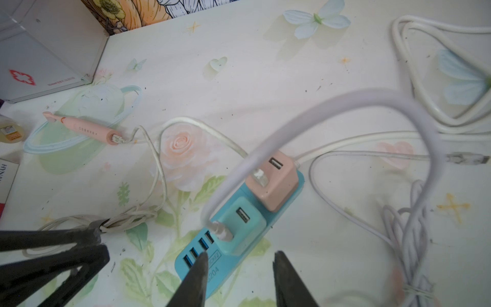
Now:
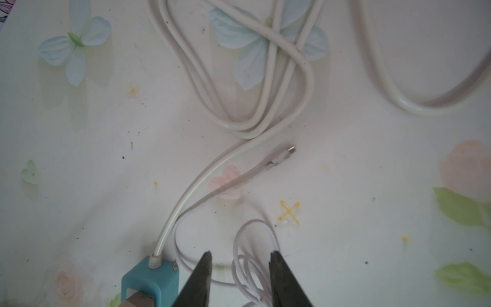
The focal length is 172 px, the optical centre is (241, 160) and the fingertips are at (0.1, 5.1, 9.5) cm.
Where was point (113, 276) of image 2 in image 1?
[230, 160]
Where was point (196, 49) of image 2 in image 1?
[415, 63]
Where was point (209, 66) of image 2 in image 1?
[421, 76]
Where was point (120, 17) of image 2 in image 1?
[360, 23]
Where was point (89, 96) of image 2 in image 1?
[304, 47]
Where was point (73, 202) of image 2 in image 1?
[236, 95]
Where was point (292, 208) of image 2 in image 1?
[459, 205]
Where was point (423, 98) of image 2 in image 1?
out of view
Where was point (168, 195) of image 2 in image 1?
[329, 132]
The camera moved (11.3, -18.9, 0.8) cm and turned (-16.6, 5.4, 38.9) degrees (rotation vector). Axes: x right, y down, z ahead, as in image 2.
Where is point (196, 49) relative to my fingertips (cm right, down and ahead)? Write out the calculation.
Match in image 1: (415, 63)
Lens distortion: small
With the camera's turn undone = (415, 63) rotated by (16.6, -5.4, -38.9) degrees = (299, -124)
Parallax in y = -124 - 49 = -173 px
Pixels from centre = -124 - 160 = -284 px
Depth = (focal length · move down - pixels from centre · move ahead) / parallax = (172 · (-18.9) - (-284) · 0.8) / (-173) = (-3250.8 - (-227.2)) / (-173) = -3023.6 / (-173) = 17.5 cm
Right of the camera ≈ -4.5 cm
Down from the camera ≈ -10.5 cm
From the fingertips = (right, down, depth) - fingertips = (-4.5, -10.5, 17.5) - (0.1, 5.1, 9.5) = (-4.6, -15.6, 8.0) cm
Would closing now pinch that exact spot? no
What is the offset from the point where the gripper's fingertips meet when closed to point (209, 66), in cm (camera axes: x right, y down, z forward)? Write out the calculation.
Match in image 1: (421, 76)
Lens distortion: small
With the camera's turn undone = (421, 76) rotated by (16.6, -5.4, -38.9) degrees = (313, -109)
Parallax in y = -109 - 66 = -175 px
Pixels from centre = -109 - 160 = -269 px
Depth = (focal length · move down - pixels from centre · move ahead) / parallax = (172 · (-18.9) - (-269) · 0.8) / (-175) = (-3250.8 - (-215.2)) / (-175) = -3035.6 / (-175) = 17.3 cm
Right of the camera ≈ -3.2 cm
Down from the camera ≈ -8.7 cm
From the fingertips = (right, down, depth) - fingertips = (-3.2, -8.7, 17.3) - (0.1, 5.1, 9.5) = (-3.3, -13.8, 7.8) cm
Would closing now pinch that exact spot? no
